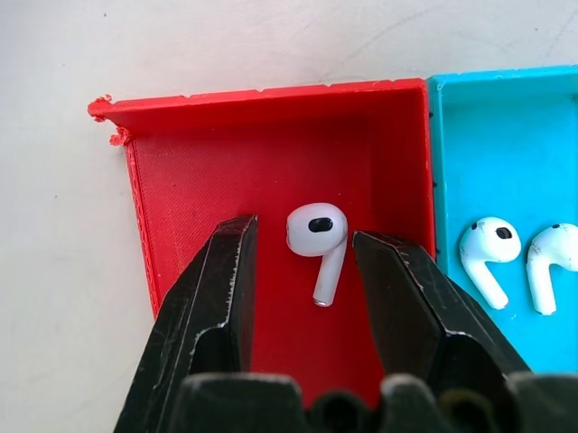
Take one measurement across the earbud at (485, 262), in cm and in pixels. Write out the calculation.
True size ≈ 2.4 cm
Edges: (479, 291), (497, 218)
Apparent size = sqrt((497 - 479)^2 + (291 - 218)^2) = 75 px
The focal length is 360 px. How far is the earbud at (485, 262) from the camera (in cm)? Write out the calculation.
Depth = focal length * true size / apparent size = 360 * 2.4 / 75 = 11.5 cm
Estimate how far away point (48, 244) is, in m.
0.100
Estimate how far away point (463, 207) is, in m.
0.112
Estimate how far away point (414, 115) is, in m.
0.082
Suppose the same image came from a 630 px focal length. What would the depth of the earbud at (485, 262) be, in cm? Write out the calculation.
Depth = focal length * true size / apparent size = 630 * 2.4 / 75 = 20.2 cm
